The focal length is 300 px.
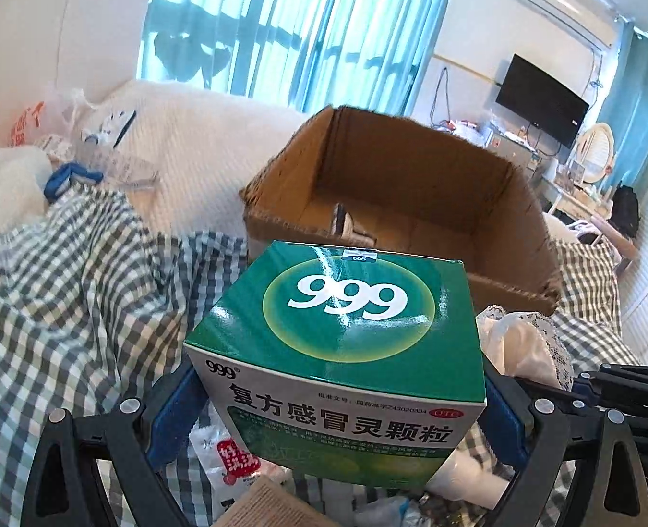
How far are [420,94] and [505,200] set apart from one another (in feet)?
5.977

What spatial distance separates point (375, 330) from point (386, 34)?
2263 millimetres

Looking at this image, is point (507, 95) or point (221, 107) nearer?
point (221, 107)

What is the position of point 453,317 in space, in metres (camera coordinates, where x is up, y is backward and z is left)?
(-0.018, -0.089, -0.042)

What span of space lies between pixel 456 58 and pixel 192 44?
163.9 cm

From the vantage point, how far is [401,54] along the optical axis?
1663 mm

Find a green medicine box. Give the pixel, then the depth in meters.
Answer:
(343,340), 0.083 meters

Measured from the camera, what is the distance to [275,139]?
504 millimetres

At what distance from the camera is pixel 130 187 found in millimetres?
357

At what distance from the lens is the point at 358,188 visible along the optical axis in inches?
15.75

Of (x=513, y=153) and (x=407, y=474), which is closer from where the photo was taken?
(x=407, y=474)

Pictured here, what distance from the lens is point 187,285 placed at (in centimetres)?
25.6

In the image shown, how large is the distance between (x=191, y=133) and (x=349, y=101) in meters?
1.833

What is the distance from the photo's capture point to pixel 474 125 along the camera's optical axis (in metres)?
1.643

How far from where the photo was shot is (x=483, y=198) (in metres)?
0.348

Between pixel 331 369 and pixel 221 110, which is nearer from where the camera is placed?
pixel 331 369

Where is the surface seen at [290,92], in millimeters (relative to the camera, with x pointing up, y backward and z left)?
(1253, -1906, 257)

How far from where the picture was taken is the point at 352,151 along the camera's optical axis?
0.361m
